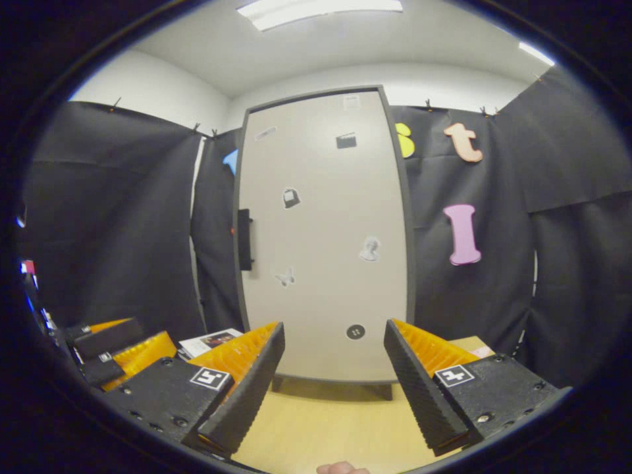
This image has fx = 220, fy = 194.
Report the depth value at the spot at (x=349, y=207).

33.2cm

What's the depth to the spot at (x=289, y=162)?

36.5cm

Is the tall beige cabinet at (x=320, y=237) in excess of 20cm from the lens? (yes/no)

yes

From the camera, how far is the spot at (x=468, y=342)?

54.5cm

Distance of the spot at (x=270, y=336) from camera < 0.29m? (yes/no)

yes

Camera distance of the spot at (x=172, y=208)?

86.7cm

